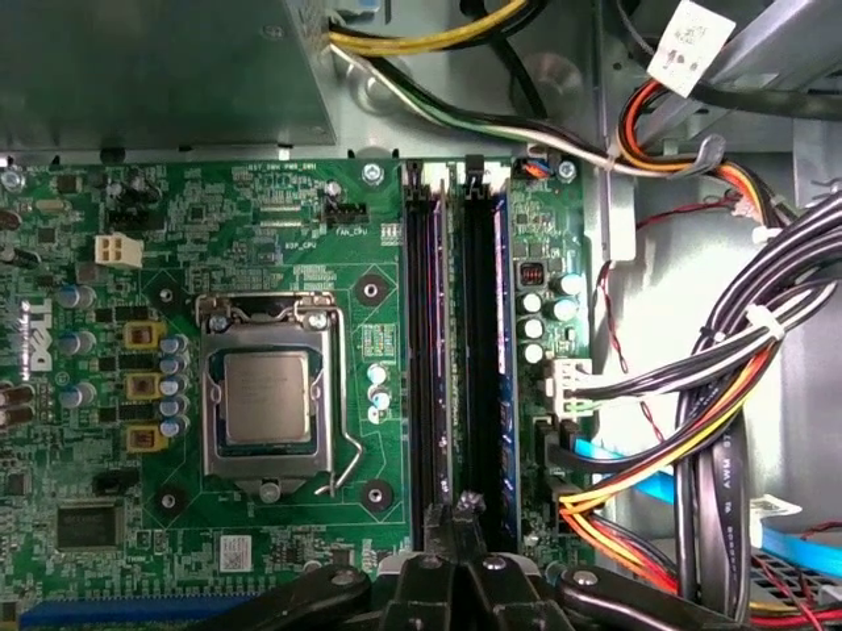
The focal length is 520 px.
width of the CPU socket at 272,371?
A: 88 millimeters B: 48 millimeters C: 26 millimeters D: 14 millimeters
B
What is the length of the CPU socket at 272,371 at its widest or tallest, whichever is longer?
A: 74 millimeters B: 41 millimeters
A
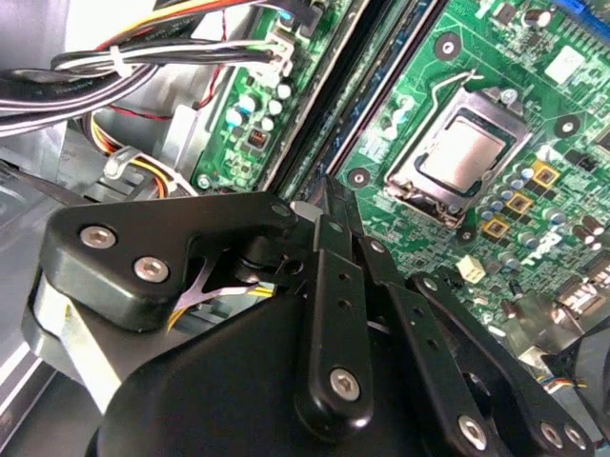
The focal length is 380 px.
width of the square silver processor at 458,152?
A: 67 millimeters B: 16 millimeters C: 139 millimeters D: 32 millimeters
A
